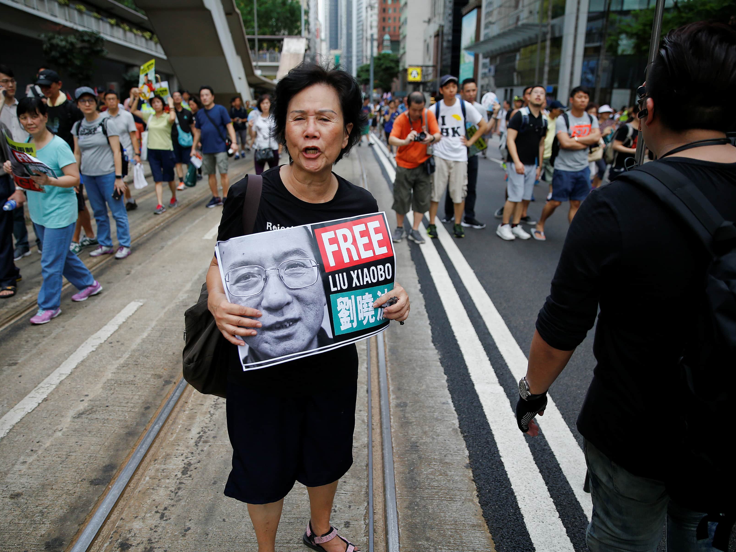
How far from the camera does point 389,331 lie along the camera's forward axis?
185 inches

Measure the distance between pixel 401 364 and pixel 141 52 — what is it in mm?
34434

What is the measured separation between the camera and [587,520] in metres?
2.52

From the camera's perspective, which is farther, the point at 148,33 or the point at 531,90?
the point at 148,33

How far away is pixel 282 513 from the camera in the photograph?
2.58 meters

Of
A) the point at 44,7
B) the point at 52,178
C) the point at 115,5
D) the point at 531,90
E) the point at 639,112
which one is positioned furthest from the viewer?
the point at 115,5

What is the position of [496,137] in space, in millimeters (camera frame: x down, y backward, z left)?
(-7469, -28262, -6955)

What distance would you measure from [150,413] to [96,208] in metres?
3.87

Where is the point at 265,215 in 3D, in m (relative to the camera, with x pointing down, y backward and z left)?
(-0.21, -1.82, 0.36)

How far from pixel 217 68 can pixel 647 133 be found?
23052mm

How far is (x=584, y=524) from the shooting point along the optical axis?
2.50 meters

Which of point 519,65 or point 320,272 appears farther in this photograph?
point 519,65

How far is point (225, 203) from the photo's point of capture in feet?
5.75

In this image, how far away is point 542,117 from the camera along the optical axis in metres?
7.18

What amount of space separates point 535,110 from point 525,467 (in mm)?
5570

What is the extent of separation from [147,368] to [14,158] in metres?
2.30

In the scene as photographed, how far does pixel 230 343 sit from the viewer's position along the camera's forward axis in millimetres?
1972

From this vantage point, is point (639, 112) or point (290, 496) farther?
point (290, 496)

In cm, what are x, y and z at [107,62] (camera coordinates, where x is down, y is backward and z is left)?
(-1349, -3276, 1652)

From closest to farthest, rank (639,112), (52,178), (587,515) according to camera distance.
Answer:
(639,112) < (587,515) < (52,178)

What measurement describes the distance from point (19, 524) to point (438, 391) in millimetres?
2494

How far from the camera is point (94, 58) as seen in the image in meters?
27.5

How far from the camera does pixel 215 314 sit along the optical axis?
5.54ft
